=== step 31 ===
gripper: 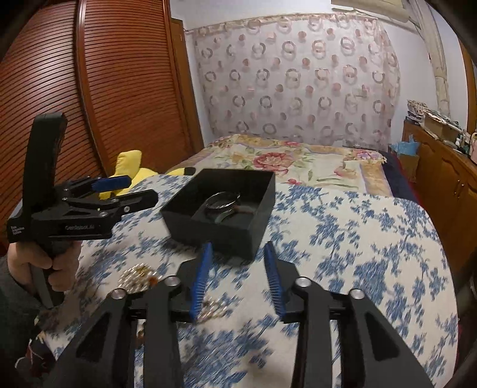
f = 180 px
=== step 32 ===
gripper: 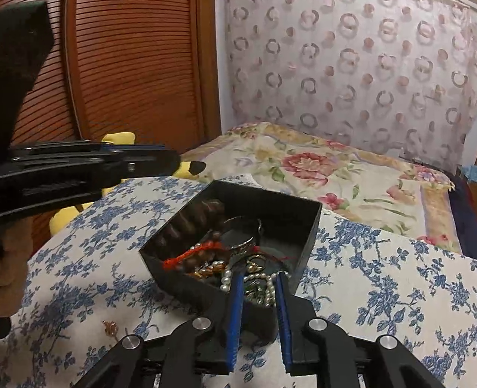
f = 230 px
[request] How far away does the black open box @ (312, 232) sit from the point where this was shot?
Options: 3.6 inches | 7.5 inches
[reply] 7.5 inches
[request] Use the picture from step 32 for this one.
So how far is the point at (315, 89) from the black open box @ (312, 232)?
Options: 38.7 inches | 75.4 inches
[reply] 75.4 inches
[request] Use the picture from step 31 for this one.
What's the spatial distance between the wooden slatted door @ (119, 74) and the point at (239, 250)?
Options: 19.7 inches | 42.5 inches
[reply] 42.5 inches
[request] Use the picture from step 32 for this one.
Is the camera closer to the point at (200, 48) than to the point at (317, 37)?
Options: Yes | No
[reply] Yes
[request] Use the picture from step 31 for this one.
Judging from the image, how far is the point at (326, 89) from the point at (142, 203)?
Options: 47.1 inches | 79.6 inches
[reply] 79.6 inches
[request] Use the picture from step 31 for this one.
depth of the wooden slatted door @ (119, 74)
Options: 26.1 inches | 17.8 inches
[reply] 26.1 inches
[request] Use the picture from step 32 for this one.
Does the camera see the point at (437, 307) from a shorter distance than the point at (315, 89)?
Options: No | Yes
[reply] Yes
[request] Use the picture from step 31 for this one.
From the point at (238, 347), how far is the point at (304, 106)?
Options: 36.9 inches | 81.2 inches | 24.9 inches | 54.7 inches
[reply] 81.2 inches
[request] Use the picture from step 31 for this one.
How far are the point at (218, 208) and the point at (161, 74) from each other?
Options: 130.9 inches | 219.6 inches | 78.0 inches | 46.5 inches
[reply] 46.5 inches
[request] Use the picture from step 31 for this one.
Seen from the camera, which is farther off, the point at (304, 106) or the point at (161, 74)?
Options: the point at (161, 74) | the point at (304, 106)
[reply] the point at (304, 106)
